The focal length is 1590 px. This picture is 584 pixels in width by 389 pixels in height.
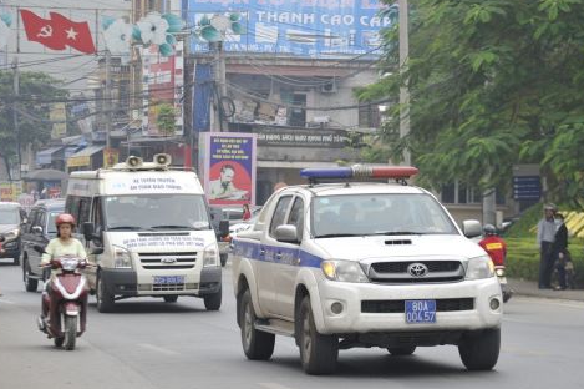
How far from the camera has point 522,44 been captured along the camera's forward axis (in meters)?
34.9

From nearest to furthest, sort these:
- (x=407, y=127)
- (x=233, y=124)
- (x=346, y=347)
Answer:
(x=346, y=347)
(x=407, y=127)
(x=233, y=124)

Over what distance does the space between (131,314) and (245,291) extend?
29.6 ft

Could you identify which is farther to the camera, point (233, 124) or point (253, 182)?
point (233, 124)

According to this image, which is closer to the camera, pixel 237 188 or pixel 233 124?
pixel 237 188

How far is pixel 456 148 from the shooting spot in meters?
35.1

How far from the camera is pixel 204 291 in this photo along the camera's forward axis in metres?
26.4

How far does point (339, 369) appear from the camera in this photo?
15.7 meters

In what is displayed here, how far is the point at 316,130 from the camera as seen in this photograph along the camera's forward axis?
247 ft

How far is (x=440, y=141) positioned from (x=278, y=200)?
20359mm

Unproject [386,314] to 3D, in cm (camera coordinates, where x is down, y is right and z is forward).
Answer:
(108, 85, 1428)

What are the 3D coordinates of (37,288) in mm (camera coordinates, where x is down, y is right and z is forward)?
(2046, -5530, 34596)

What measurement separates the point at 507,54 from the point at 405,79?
5178mm

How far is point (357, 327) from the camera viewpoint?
14.2m

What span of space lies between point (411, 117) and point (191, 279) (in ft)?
45.5

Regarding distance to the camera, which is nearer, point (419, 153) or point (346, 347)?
point (346, 347)

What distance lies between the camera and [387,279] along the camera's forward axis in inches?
568

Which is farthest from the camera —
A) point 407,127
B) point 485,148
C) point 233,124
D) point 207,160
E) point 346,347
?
point 233,124

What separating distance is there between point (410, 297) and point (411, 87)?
1000 inches

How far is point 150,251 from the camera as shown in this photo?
85.2 ft

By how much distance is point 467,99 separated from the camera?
3564 cm

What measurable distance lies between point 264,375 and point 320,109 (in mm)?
58319

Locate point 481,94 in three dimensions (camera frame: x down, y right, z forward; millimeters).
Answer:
(-2269, 4285, 35854)
